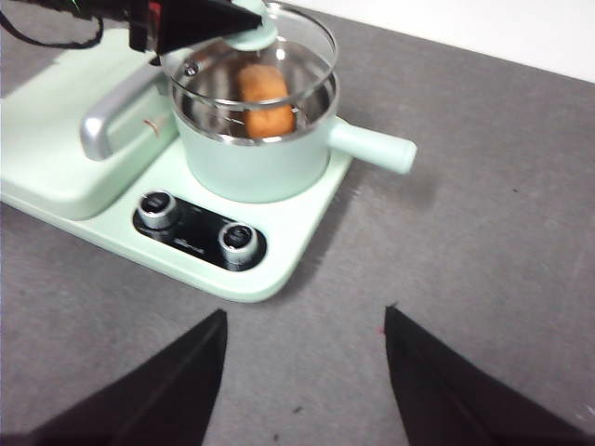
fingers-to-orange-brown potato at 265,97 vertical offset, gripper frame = up 4.0 centimeters
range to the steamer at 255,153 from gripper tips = 25.4 centimeters
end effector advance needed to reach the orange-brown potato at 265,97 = 29.5 centimeters
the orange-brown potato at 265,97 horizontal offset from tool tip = left 3.6 centimeters
